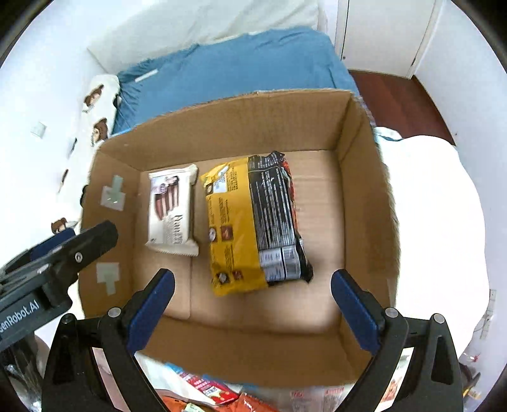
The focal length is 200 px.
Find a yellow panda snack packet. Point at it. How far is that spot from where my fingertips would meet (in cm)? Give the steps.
Where the fingertips would meet: pixel (251, 270), depth: about 12.9 cm
Yellow panda snack packet: pixel (256, 243), depth: about 19.1 cm
Forward = object depth - fingertip depth = 19.1 - 12.9 = 6.2 cm
Right of the fingertips: about 0.5 cm
Down from the fingertips: about -1.0 cm
Total distance = sqrt(forward^2 + right^2 + down^2) = sqrt(6.2^2 + 0.5^2 + (-1.0)^2) = 6.3 cm
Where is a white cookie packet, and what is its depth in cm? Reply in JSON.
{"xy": [170, 215], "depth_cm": 22.8}
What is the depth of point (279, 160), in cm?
19.9
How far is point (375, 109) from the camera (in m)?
0.914
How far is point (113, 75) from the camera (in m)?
0.809
